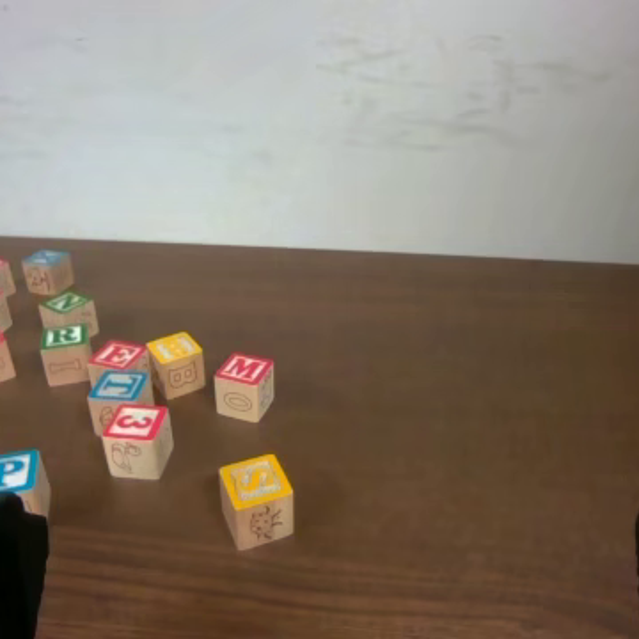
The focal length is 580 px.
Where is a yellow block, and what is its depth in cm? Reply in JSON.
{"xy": [254, 480], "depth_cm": 29.3}
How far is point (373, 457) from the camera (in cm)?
35.3
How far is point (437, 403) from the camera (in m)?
0.401
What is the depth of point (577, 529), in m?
0.308
